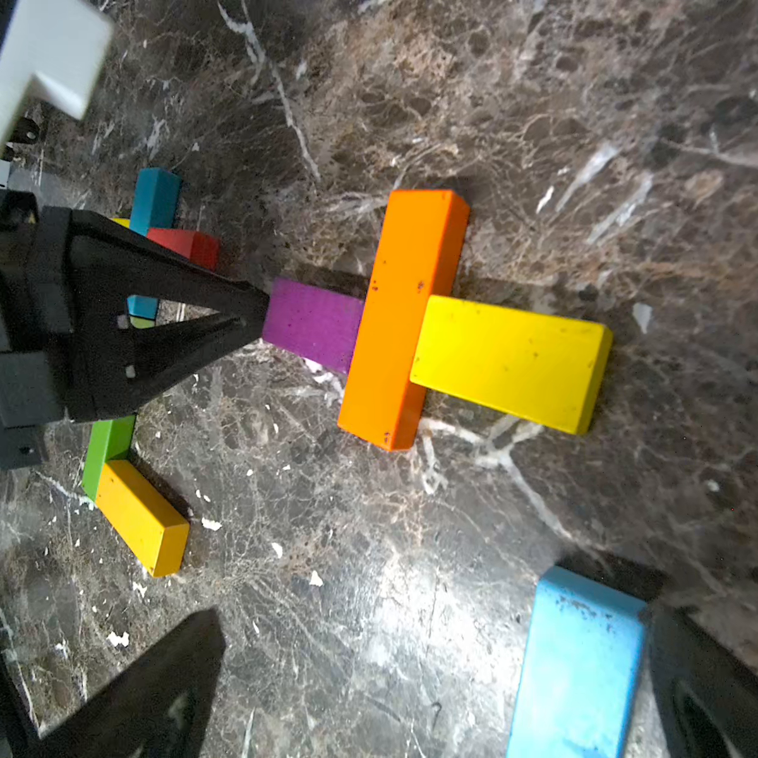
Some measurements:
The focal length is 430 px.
Q: Estimate the sideways and vertical offset of the light-blue block seen at (581, 662) from the gripper's line of sight.
1: 4.1 cm to the right, then 2.4 cm up 2: 4.1 cm to the left, then 2.4 cm down 3: 4.1 cm to the left, then 2.4 cm up 4: 4.1 cm to the right, then 2.4 cm down
A: 4
Q: how much distance between gripper fingers and the yellow block seen at (508, 360)
1: 21.1 cm 2: 7.3 cm 3: 12.4 cm
A: 2
Q: tcp to the light-blue block seen at (581, 662) along the approach axis, how far
Answer in centimetres.
A: 1.0 cm
